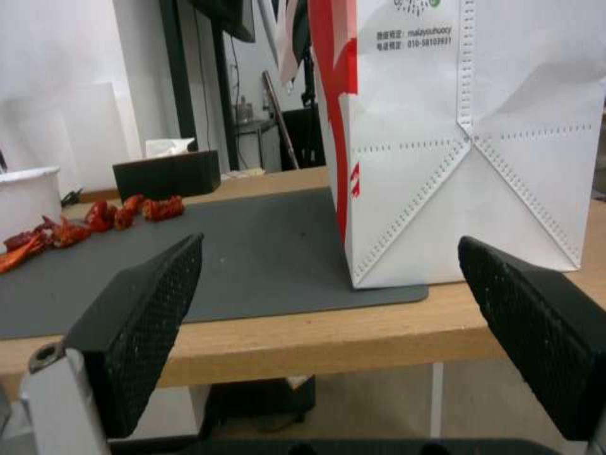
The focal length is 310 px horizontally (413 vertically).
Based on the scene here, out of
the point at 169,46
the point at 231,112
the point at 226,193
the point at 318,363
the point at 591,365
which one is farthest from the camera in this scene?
the point at 231,112

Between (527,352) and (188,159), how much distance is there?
736mm

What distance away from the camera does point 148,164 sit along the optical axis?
71.9 centimetres

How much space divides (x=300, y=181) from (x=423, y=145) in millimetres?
501

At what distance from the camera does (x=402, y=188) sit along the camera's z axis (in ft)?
0.85

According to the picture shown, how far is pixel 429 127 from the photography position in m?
0.25

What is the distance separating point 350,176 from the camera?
0.26m

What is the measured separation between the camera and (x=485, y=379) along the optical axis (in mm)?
1282

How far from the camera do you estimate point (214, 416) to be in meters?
1.21

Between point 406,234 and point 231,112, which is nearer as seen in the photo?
point 406,234

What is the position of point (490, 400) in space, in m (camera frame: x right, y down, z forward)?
(0.733, 0.504, 1.193)

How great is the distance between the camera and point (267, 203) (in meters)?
0.60

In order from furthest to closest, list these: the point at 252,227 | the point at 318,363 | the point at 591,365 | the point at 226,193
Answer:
the point at 226,193 → the point at 252,227 → the point at 318,363 → the point at 591,365

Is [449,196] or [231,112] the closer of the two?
[449,196]

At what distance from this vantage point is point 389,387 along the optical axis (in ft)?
4.26

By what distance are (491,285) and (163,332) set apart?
105 millimetres

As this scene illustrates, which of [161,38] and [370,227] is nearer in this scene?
[370,227]

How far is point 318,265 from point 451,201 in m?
0.14

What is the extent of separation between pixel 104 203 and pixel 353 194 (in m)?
0.52

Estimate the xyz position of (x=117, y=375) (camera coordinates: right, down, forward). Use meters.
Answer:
(-0.042, 0.025, 0.069)

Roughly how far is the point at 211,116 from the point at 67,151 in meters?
0.56

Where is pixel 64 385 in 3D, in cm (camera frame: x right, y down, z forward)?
(-4.8, 2.3, 6.1)

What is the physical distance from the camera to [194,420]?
112.9 cm
